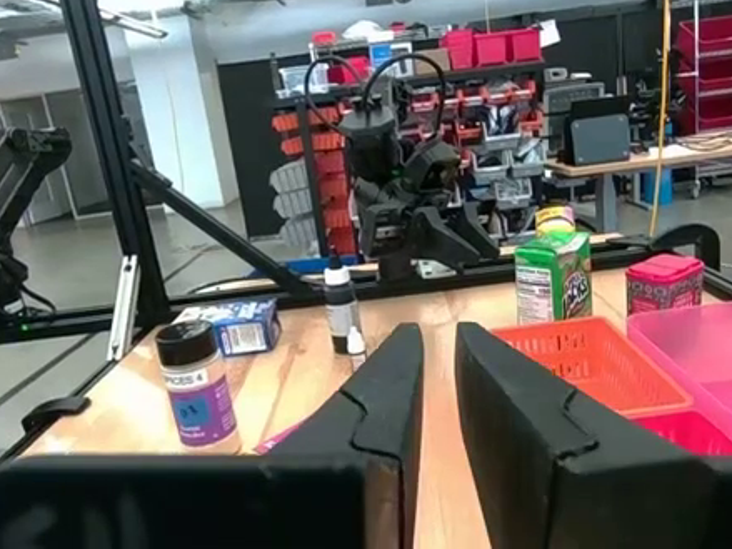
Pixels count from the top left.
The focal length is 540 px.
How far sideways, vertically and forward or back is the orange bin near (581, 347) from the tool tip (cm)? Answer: Should be 16.5 centimeters right, 19.0 centimeters down and 31.8 centimeters forward.
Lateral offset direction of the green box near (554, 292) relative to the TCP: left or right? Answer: The answer is right.
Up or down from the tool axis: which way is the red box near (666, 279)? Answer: In the end effector's frame, the vertical direction toward the red box near (666, 279) is down.
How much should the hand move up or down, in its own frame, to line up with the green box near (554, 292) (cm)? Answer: For the arm to point straight at the green box near (554, 292), its up/down shift in the end effector's frame is 14.5 centimeters down.
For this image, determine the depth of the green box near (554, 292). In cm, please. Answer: The green box near (554, 292) sits about 47.5 centimeters away.
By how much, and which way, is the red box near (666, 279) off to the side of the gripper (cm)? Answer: Just about 24.5 centimeters right.
